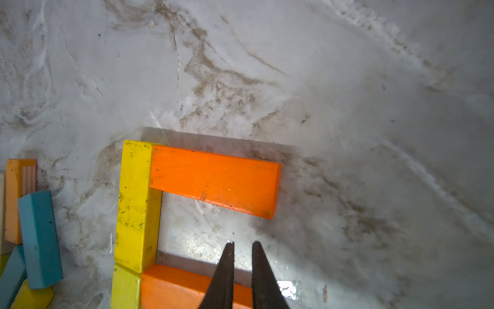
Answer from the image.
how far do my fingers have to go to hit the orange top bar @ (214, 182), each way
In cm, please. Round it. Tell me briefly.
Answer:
Estimate: 2 cm left, 3 cm up and 2 cm forward.
